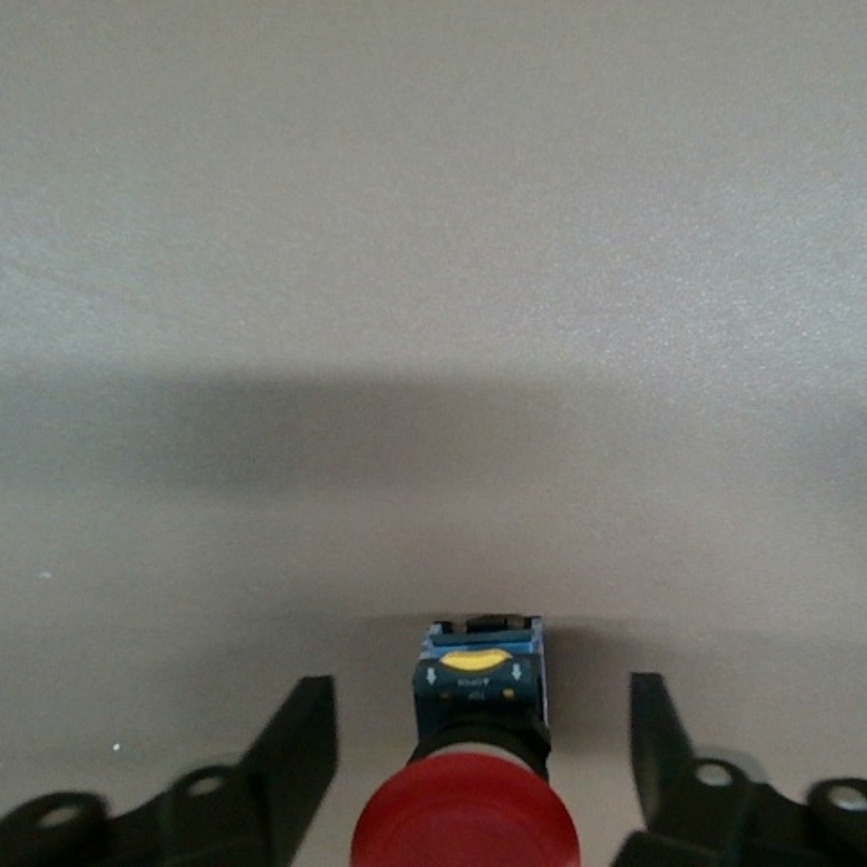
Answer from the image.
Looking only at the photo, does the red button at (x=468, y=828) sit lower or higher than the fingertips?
lower
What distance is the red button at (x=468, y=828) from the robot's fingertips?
53 millimeters
